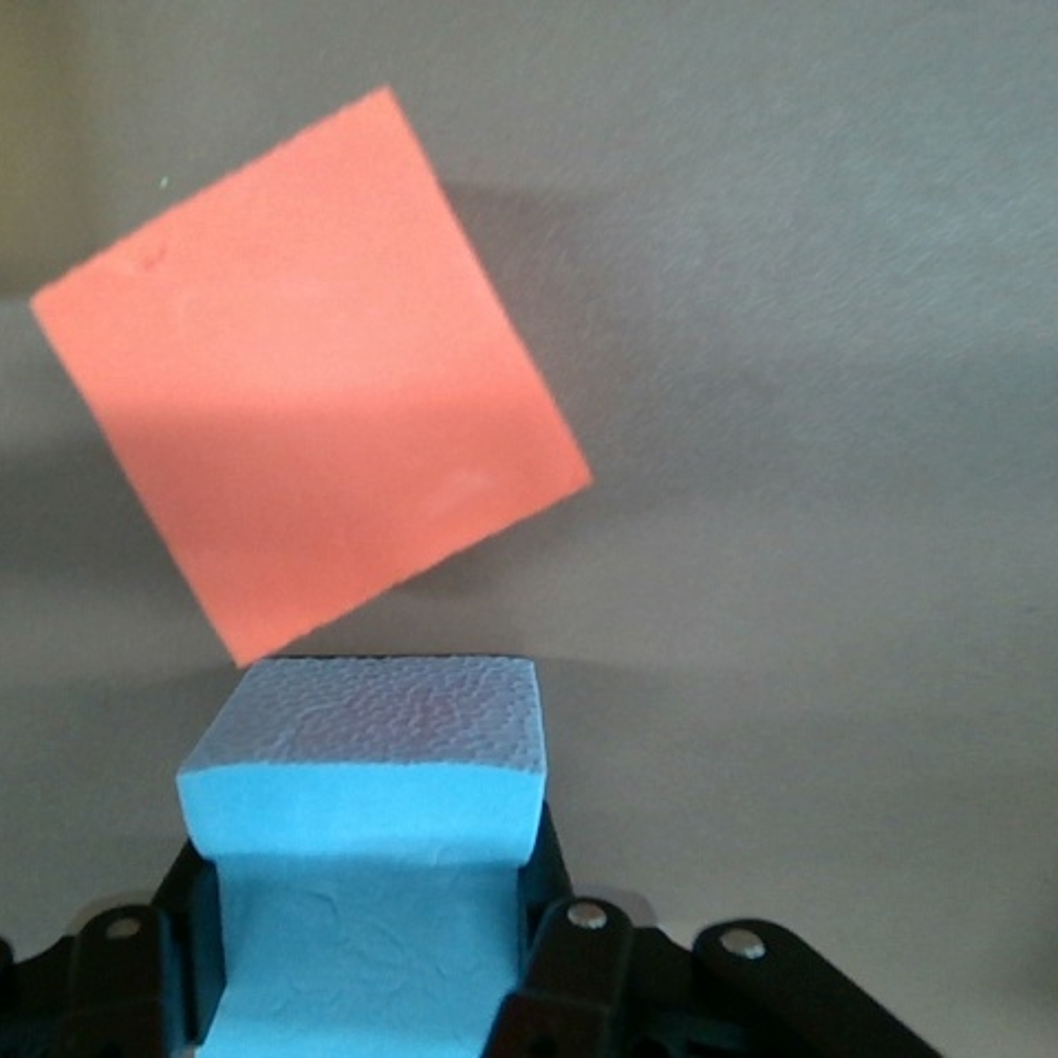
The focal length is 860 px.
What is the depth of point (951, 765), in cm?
18.5
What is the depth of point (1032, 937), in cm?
19.1
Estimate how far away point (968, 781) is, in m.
0.186
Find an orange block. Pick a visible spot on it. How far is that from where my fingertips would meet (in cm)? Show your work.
Where the fingertips would meet: at (376, 842), depth ≈ 16.4 cm
Orange block: at (298, 362), depth ≈ 11.9 cm
Forward = object depth - fingertip depth = 11.9 - 16.4 = -4.5 cm
Right of the fingertips ≈ -0.8 cm
Down from the fingertips ≈ -8.3 cm
Total distance = √(forward² + right² + down²) = √((-4.5)² + (-0.8)² + (-8.3)²) = 9.5 cm
